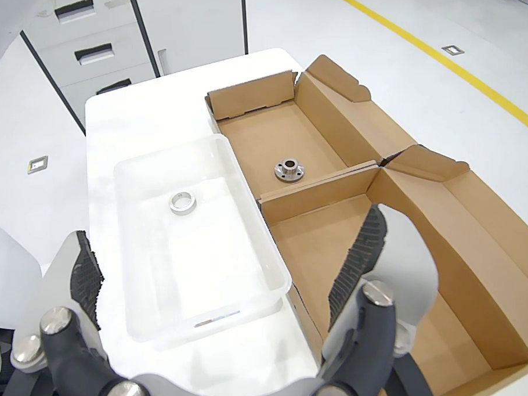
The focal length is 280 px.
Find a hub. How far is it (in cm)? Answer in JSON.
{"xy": [288, 170], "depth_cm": 52.7}
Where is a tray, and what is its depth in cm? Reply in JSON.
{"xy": [256, 209], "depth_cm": 38.8}
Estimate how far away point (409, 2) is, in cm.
243.9
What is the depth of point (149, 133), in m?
0.65
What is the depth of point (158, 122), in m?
0.67
